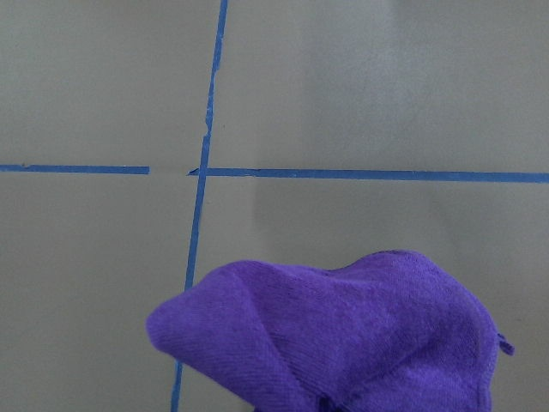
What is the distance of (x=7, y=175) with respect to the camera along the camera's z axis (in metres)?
0.547

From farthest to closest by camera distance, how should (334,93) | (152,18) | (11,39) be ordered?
(11,39), (152,18), (334,93)

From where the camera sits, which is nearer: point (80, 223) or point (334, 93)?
point (334, 93)

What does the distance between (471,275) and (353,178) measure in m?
0.152

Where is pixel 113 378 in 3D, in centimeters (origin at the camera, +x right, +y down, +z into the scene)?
(-18.8, 20.2, 46.0)

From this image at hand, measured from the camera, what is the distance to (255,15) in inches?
19.68

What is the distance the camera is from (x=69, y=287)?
0.494 meters

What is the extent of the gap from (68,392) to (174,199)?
0.857 ft

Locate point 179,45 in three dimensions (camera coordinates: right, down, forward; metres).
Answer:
(-0.125, -0.208, 0.518)

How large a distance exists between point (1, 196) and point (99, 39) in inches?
10.08

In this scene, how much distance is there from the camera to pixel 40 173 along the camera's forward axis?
53.5 cm

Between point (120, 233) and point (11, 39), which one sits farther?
point (11, 39)

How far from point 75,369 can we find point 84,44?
432mm

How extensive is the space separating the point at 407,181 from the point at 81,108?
0.432 metres

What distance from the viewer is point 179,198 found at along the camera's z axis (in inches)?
18.90

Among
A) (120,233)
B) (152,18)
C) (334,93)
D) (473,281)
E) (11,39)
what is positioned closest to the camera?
(473,281)

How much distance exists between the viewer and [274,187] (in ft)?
1.493

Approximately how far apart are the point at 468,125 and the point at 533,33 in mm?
120

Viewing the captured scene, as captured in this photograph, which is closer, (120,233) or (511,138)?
(511,138)

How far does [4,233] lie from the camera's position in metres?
0.531

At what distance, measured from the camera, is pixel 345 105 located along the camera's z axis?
17.80 inches

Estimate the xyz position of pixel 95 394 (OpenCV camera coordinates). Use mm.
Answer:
(-210, 221, 461)

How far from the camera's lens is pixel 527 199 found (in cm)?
39.2
